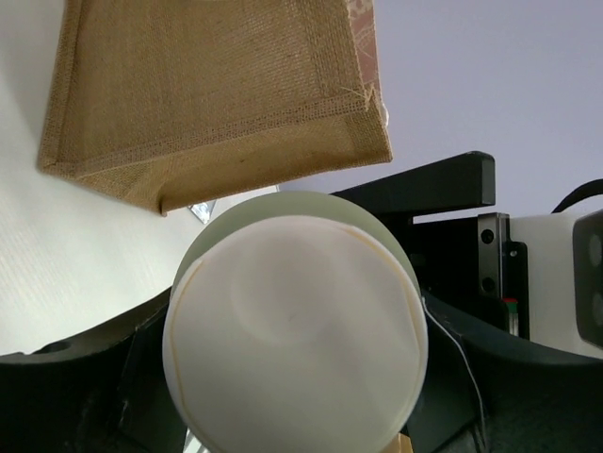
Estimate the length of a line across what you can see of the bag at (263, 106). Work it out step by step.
Actual span ≈ 27.0 cm
Edges: (49, 106), (380, 106)
Span in pixels = 380 - 49 = 331 px
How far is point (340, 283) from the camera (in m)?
0.08
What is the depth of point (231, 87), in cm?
24.6
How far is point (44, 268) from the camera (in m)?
0.28
